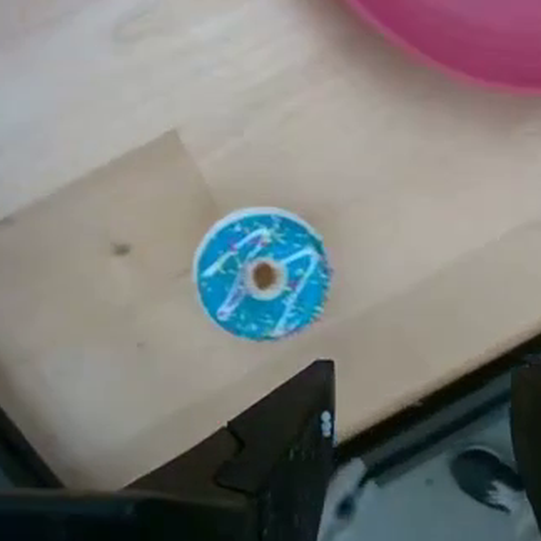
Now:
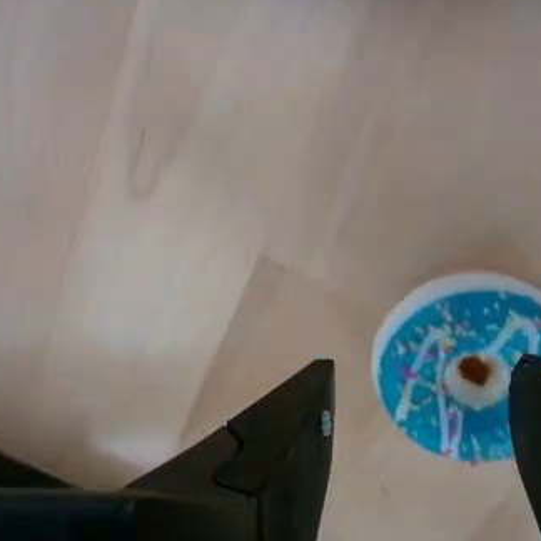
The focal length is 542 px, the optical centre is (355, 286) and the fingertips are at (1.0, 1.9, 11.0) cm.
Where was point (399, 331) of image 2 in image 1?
[242, 217]
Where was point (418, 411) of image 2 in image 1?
[222, 274]
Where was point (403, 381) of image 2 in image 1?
[224, 250]
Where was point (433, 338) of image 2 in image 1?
[260, 232]
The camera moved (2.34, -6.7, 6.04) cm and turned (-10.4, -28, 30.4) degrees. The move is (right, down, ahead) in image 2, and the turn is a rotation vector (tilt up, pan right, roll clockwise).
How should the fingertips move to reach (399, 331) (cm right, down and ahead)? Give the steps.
In image 1: (242, 217)
Lens distortion: small
With the camera's turn undone = (242, 217) rotated by (10.4, 28, -30.4) degrees = (453, 115)
Shift in y = 115 - 331 = -216 px
Pixels from centre = 115 - 286 = -171 px
Depth = (focal length · move down - pixels from centre · move ahead) / shift = (542 · (-6.7) - (-171) · 6.04) / (-216) = (-3631.4 - (-1032.84)) / (-216) = -2598.56 / (-216) = 12.0 cm
Right of the camera = (x - centre x) · depth / focal length = (399 - 355) · 12.0 / 542 = 1.0 cm
Down from the camera = (y - centre y) · depth / focal length = (331 - 286) · 12.0 / 542 = 1.0 cm
Offset = (right, down, depth) - fingertips = (1.0, 1.0, 12.0) - (1.0, 1.9, 11.0) = (0.0, -0.9, 1.0) cm
If I closed now, would that point be between the fingertips? maybe
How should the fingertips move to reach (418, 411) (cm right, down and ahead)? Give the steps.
In image 1: (222, 274)
Lens distortion: small
With the camera's turn undone = (222, 274) rotated by (10.4, 28, -30.4) degrees = (466, 177)
Shift in y = 177 - 411 = -234 px
Pixels from centre = 177 - 286 = -109 px
Depth = (focal length · move down - pixels from centre · move ahead) / shift = (542 · (-6.7) - (-109) · 6.04) / (-234) = (-3631.4 - (-658.36)) / (-234) = -2973.04 / (-234) = 12.7 cm
Right of the camera = (x - centre x) · depth / focal length = (418 - 355) · 12.7 / 542 = 1.5 cm
Down from the camera = (y - centre y) · depth / focal length = (411 - 286) · 12.7 / 542 = 2.9 cm
Offset = (right, down, depth) - fingertips = (1.5, 2.9, 12.7) - (1.0, 1.9, 11.0) = (0.5, 1.0, 1.7) cm
If I closed now, would that point be between the fingertips? maybe
